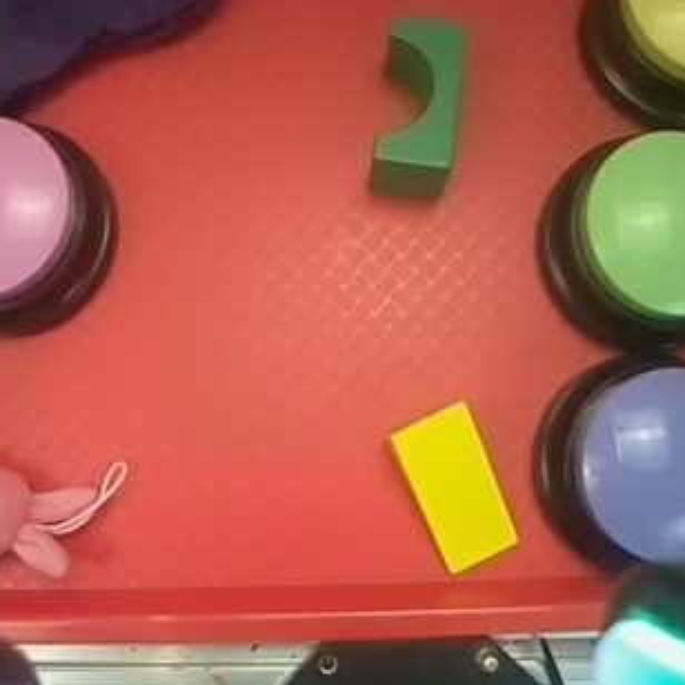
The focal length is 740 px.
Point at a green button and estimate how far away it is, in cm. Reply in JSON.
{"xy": [677, 214], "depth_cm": 26.7}
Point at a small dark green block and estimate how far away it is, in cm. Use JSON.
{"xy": [425, 47], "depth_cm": 27.4}
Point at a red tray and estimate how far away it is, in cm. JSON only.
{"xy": [288, 314], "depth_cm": 29.8}
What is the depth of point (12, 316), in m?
0.284
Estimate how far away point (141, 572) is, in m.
0.289
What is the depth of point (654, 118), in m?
0.298
